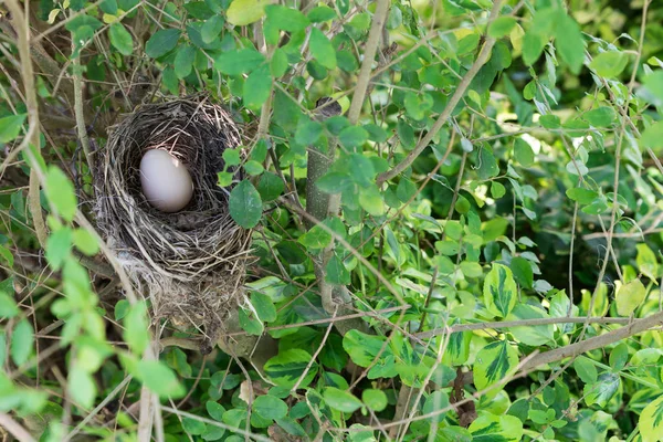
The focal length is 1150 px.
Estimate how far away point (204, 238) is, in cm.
90.1
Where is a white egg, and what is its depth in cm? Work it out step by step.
Position in the image: (165, 181)
Edges: (148, 150), (180, 209)
Size in pixels = √((180 − 148)² + (209 − 150)²) = 67 px
Physical size ≈ 5.7 cm
Depth = focal length × physical size / size in pixels = 1150 × 5.7 / 67 = 97.8 cm
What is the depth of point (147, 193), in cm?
99.1
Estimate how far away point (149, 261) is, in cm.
86.4
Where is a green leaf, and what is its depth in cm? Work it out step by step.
Position in the image: (569, 41)
Edges: (560, 9), (578, 73)
Size in pixels = √((578 − 560)² + (73 − 9)²) = 66 px
Physical size ≈ 3.7 cm
Depth = focal length × physical size / size in pixels = 1150 × 3.7 / 66 = 64.5 cm
